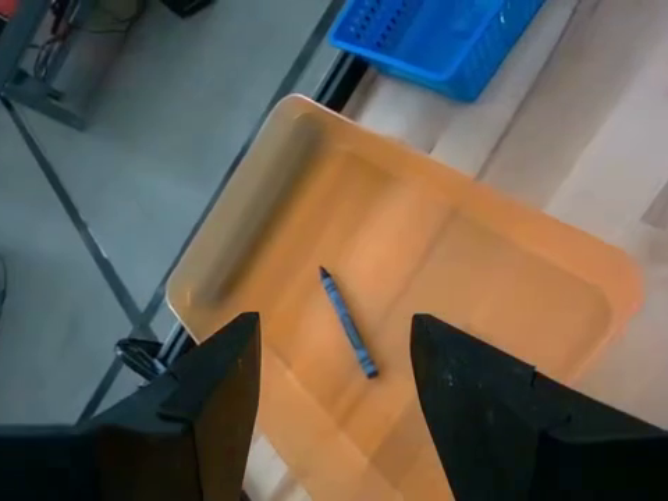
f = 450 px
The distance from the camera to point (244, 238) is 36.9 cm.
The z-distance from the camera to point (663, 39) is 26.8 cm.
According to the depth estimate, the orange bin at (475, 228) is 29.4 cm from the camera.
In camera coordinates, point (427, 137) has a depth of 33.3 cm.
